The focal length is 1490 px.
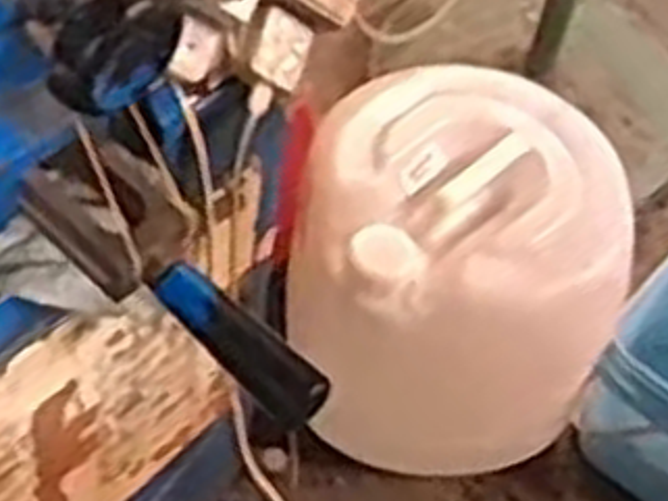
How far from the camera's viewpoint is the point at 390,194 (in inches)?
54.21

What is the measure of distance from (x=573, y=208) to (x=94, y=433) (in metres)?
0.515

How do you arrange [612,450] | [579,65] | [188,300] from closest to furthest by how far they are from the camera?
1. [188,300]
2. [612,450]
3. [579,65]

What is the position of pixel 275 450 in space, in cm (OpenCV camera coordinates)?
(-5.8, 19.8, 147.8)

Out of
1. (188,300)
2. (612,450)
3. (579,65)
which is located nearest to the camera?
(188,300)

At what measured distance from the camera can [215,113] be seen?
96.9cm

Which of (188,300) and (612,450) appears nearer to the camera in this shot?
(188,300)

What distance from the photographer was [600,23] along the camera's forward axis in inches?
78.08

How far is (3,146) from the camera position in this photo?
0.587m

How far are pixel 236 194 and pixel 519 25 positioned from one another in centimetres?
98.7

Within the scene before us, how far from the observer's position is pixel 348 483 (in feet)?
4.966

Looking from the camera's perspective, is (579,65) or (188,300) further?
(579,65)

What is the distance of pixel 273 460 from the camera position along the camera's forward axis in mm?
1470

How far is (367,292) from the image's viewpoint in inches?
51.80

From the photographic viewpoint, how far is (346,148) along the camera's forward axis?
138.1 centimetres

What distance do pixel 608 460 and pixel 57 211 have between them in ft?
3.485

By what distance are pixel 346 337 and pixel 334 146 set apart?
182 millimetres

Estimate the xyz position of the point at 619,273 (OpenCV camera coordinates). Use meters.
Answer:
(0.260, 0.021, 1.362)

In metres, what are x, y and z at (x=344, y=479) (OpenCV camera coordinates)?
(0.011, 0.233, 1.514)

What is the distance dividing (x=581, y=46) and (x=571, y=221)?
0.618 metres

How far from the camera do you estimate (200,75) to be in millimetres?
942

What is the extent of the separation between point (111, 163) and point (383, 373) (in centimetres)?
84.2
